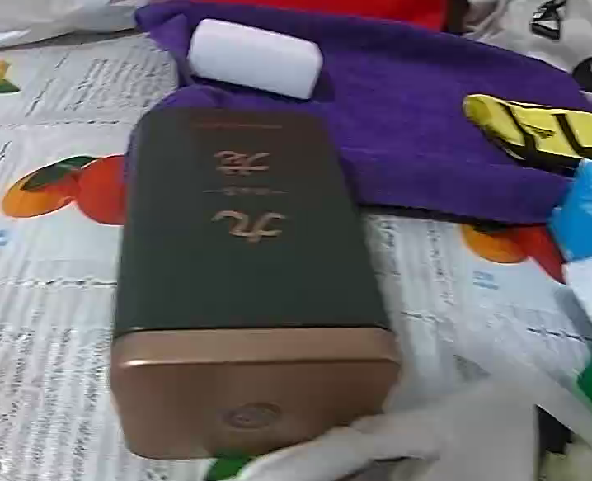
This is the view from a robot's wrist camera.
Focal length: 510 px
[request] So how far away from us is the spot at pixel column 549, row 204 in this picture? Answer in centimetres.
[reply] It's 27.5 cm away.
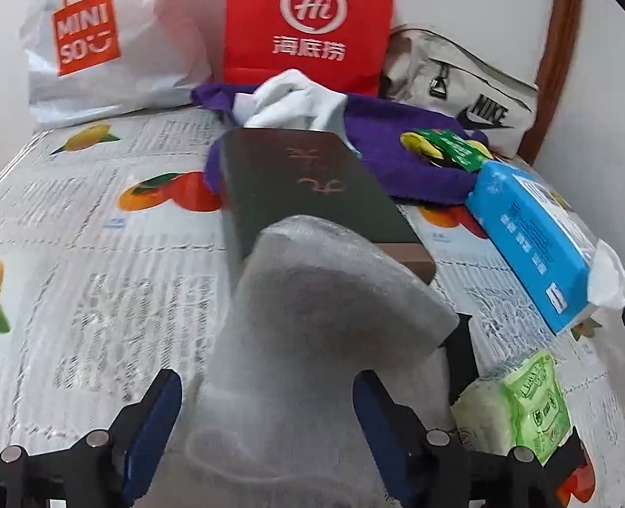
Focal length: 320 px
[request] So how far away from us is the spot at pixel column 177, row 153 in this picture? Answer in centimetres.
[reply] It's 26.9 cm away.
